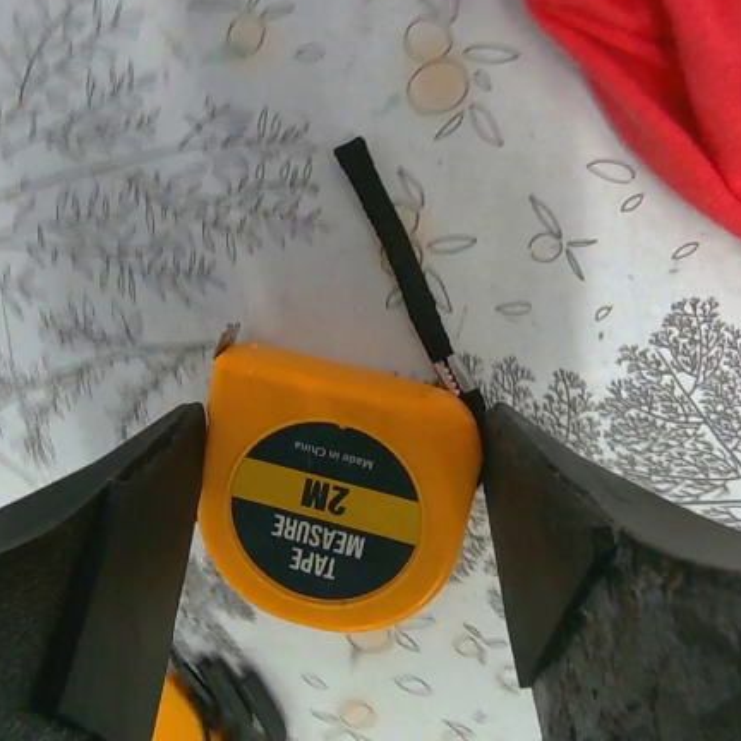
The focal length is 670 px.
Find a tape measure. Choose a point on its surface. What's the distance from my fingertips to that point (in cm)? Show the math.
Where the fingertips would meet: pixel (342, 421), depth: about 14.9 cm
Tape measure: pixel (342, 475), depth: about 13.9 cm
Forward = object depth - fingertip depth = 13.9 - 14.9 = -1.0 cm
Right of the fingertips: about 0.0 cm
Down from the fingertips: about 1.0 cm
Total distance = sqrt(forward^2 + right^2 + down^2) = sqrt((-1.0)^2 + 0.0^2 + 1.0^2) = 1.4 cm
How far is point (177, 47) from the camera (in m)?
0.147
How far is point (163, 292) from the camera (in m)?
0.158
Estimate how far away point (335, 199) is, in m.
0.149
